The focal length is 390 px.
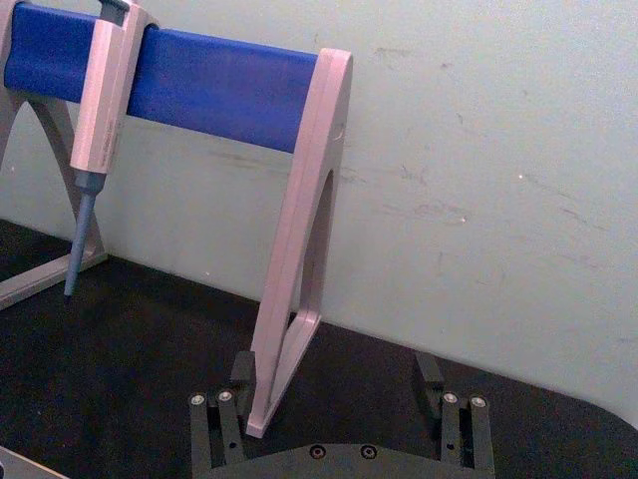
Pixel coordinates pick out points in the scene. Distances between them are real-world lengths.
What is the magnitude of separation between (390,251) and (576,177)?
17.8 cm

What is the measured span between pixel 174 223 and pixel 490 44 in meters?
0.373

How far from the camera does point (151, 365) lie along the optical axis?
1.130ft

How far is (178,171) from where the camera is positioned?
442mm

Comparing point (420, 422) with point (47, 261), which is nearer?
point (420, 422)

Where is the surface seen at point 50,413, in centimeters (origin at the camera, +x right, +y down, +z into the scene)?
(-19.7, 12.9, 28.8)

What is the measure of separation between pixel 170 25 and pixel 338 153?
23.8 cm

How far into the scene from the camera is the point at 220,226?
1.482 ft

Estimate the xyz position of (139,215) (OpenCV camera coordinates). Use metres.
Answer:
(-0.216, -0.030, 0.476)

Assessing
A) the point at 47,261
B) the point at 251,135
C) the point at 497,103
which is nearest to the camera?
the point at 251,135

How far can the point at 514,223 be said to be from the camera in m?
0.365

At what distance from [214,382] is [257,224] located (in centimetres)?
17.5

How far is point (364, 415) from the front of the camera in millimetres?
333

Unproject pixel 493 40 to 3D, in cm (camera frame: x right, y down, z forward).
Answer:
(14.7, -16.5, 32.2)

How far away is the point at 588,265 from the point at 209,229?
15.35 inches

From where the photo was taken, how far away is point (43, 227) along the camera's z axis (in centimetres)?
52.4

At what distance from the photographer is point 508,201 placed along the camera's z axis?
36.0cm

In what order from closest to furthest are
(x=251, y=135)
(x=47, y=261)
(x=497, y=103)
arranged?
(x=251, y=135), (x=497, y=103), (x=47, y=261)

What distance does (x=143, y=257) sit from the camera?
0.493 metres

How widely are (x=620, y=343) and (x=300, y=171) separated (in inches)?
14.01

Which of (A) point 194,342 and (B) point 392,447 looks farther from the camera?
(A) point 194,342

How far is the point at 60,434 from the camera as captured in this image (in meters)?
0.275
